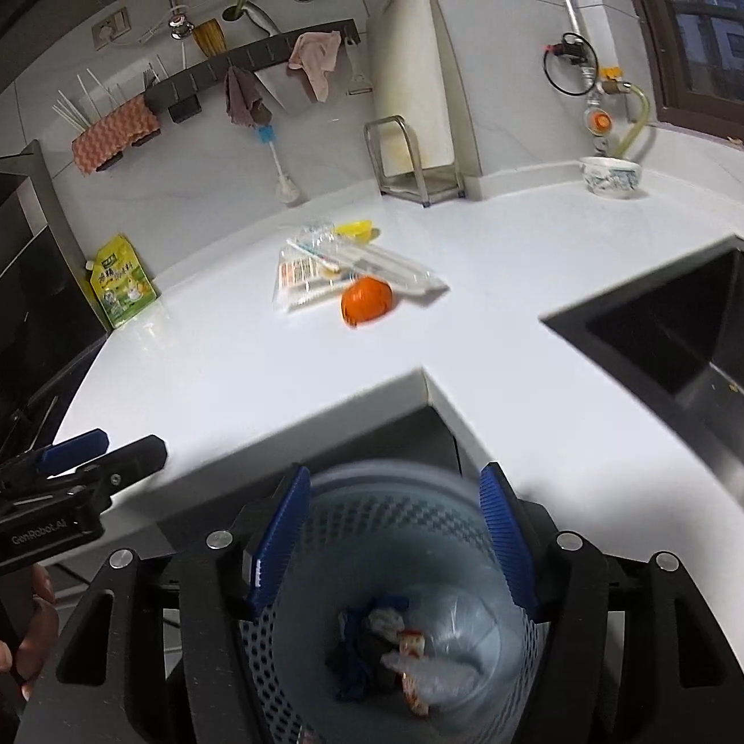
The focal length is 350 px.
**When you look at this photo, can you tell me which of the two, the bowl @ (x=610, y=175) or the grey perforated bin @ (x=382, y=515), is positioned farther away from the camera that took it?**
the bowl

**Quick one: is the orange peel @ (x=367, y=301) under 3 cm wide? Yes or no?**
no

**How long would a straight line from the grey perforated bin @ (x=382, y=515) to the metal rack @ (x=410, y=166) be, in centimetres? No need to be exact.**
approximately 53 cm

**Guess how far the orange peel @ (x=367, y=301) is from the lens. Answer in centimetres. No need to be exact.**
approximately 28 cm

